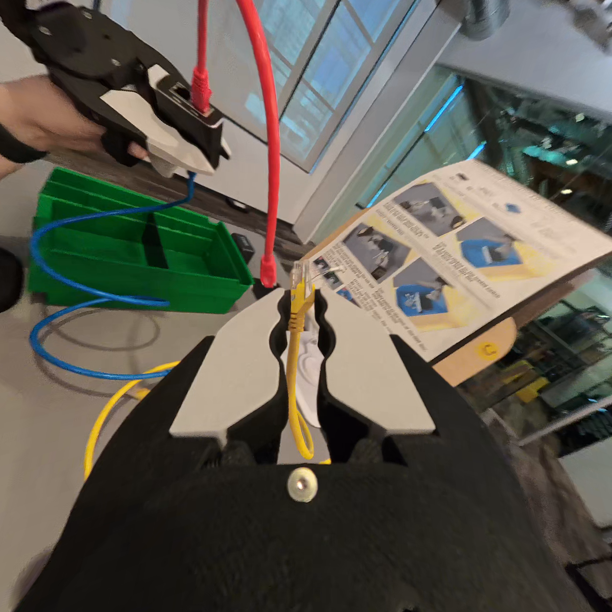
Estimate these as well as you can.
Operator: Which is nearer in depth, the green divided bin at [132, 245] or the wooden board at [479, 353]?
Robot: The wooden board
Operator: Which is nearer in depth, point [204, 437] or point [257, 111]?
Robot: Point [204, 437]
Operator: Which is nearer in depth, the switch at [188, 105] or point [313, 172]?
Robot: The switch at [188, 105]
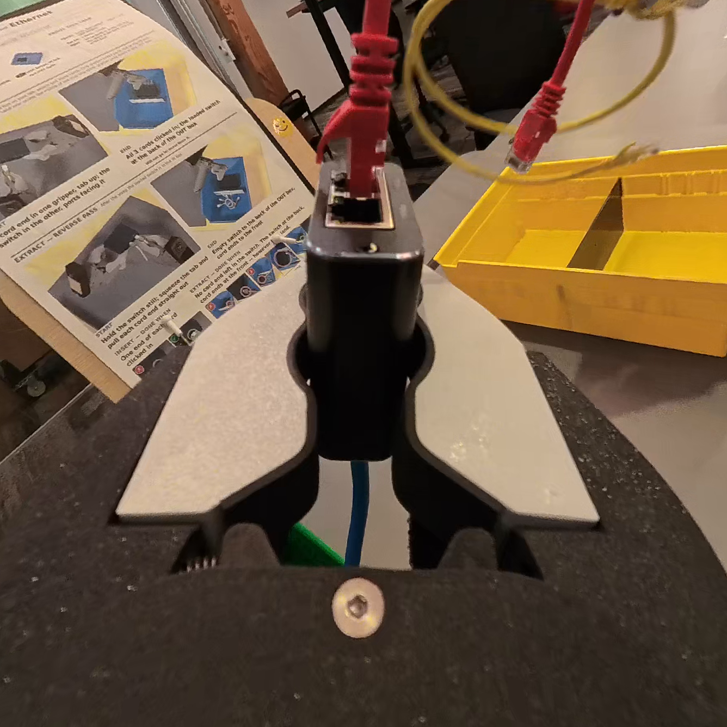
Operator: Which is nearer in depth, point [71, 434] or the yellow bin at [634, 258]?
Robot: The yellow bin at [634, 258]
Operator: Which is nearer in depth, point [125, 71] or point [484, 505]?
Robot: Point [484, 505]
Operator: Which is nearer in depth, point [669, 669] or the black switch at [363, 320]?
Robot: Point [669, 669]
